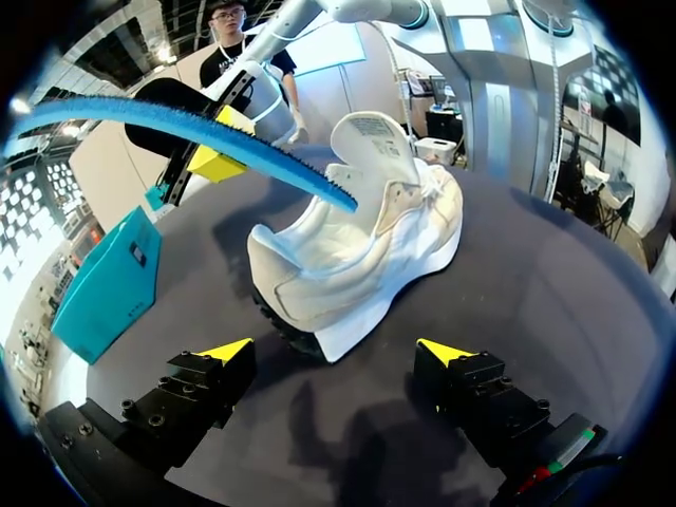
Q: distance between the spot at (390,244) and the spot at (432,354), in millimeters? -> 88 mm
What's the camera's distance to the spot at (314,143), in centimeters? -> 215.0 cm
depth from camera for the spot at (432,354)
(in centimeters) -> 8.8 cm
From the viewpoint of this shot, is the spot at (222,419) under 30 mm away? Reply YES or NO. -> NO
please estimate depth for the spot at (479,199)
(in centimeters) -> 30.5 cm
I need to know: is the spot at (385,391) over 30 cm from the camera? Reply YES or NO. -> NO
